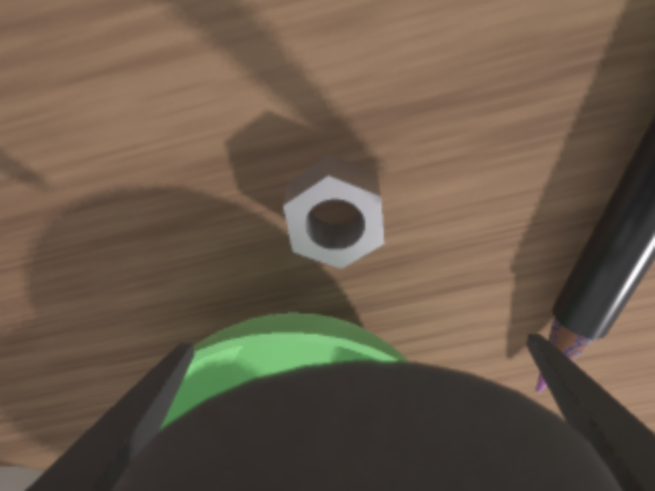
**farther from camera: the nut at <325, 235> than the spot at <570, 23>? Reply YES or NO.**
YES

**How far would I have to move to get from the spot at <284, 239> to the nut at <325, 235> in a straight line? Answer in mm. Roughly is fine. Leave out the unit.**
16

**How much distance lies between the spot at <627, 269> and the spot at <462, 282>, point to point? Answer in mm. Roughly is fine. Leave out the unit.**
49

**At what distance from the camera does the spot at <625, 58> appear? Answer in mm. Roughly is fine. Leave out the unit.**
121

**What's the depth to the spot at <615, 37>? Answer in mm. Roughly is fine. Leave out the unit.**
118

